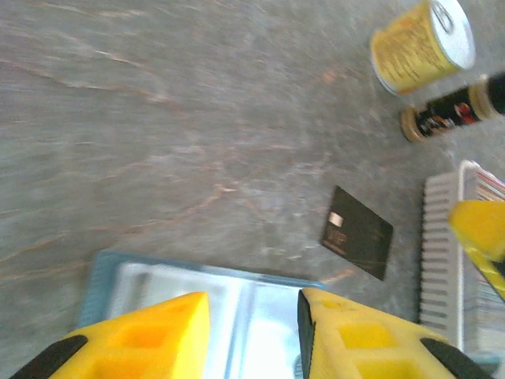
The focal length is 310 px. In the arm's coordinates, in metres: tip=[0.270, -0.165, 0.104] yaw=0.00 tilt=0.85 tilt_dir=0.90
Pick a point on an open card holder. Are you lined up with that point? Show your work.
Open card holder: at (158, 288)
Where the gripper would land, going straight down: (164, 281)
Offset right in the picture ≈ -0.003 m
Offset up in the picture ≈ -0.003 m
Picture right, in the arm's axes = (cos(yaw), sin(yaw)) = (cos(0.00), sin(0.00)) = (1.000, 0.000)
Picture up, in the arm's axes = (-sin(yaw), cos(yaw)) = (0.000, 1.000)
Move = offset right × picture right + offset up × picture up = -0.003 × (1.000, 0.000) + (-0.003) × (0.000, 1.000) = (-0.003, -0.003) m
Target = tip + move = (0.270, -0.165) + (-0.003, -0.003) = (0.267, -0.168) m
Distance to move = √((-0.003)² + (-0.003)²) = 0.004 m
Lined up (within 0.02 m)? 0.004 < 0.02, so yes
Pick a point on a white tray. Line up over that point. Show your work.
White tray: at (442, 237)
Where the gripper would land, going straight down: (164, 281)
Offset right in the picture ≈ 0.262 m
Offset up in the picture ≈ 0.023 m
Picture right, in the arm's axes = (cos(yaw), sin(yaw)) = (cos(0.00), sin(0.00)) = (1.000, 0.000)
Picture up, in the arm's axes = (-sin(yaw), cos(yaw)) = (0.000, 1.000)
Move = offset right × picture right + offset up × picture up = 0.262 × (1.000, 0.000) + 0.023 × (0.000, 1.000) = (0.262, 0.023) m
Target = tip + move = (0.270, -0.165) + (0.262, 0.023) = (0.532, -0.142) m
Distance to move = √(0.262² + 0.023²) = 0.263 m
Already lined up (within 0.02 m)? 0.263 ≥ 0.02, so no
